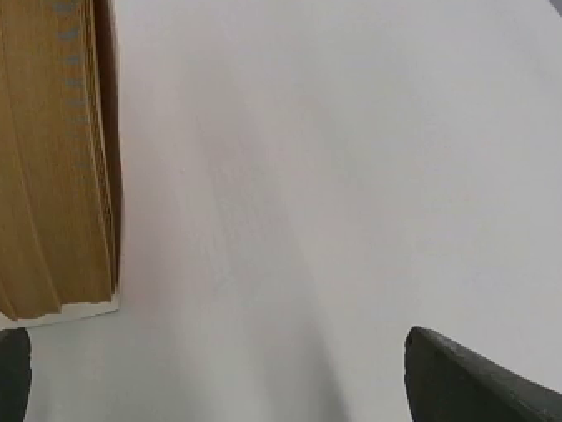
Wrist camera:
Please give distance of point column 393, row 15 from point column 240, row 421.
[1] 19 centimeters [2] 29 centimeters [3] 8 centimeters [4] 12 centimeters
[1] 19 centimeters
Tell which is farther away: point column 67, row 105 or point column 476, row 286.
[1] point column 67, row 105 [2] point column 476, row 286
[2] point column 476, row 286
Tell me if point column 333, row 24 is farther away than point column 240, row 421.
[1] No [2] Yes
[2] Yes
Would you say point column 383, row 62 sits under 60 centimeters away from the camera?
[1] No [2] Yes
[2] Yes
